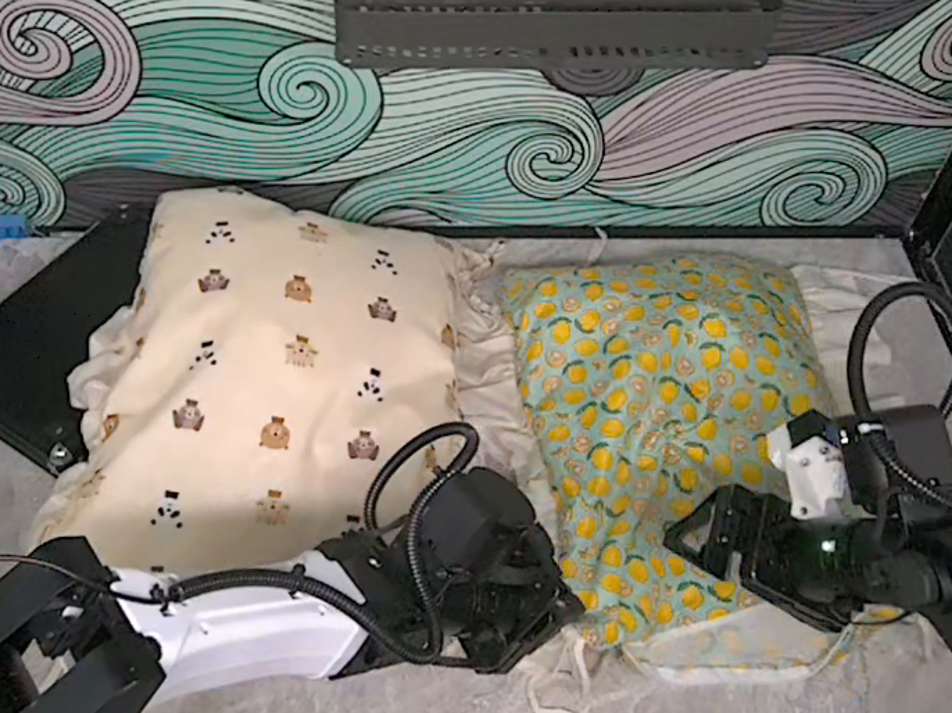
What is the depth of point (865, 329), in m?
0.662
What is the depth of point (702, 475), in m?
0.951
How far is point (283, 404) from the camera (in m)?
0.932
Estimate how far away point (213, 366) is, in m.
0.912
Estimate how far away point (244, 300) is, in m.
0.957
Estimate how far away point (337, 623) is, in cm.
59.7
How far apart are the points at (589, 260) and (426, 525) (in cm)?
60.6
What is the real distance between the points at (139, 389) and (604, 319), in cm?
45.7
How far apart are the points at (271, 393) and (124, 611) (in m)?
0.453
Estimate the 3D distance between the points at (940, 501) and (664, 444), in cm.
34.7
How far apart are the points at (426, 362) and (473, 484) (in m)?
0.326
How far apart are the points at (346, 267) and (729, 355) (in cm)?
39.0
